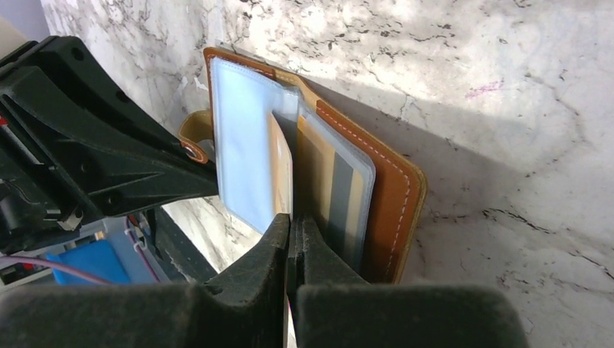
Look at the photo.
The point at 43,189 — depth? It's roughly 21.0 cm from the lens.
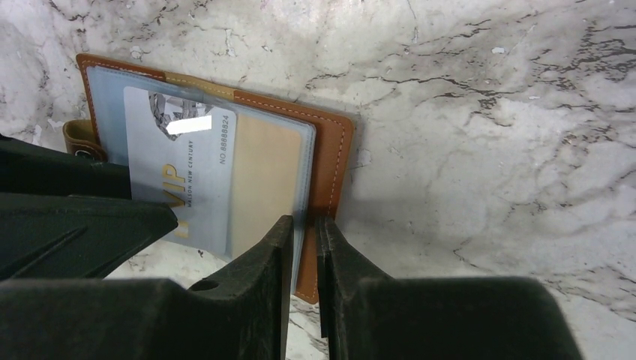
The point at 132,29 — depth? It's roughly 16.3 cm from the lens.
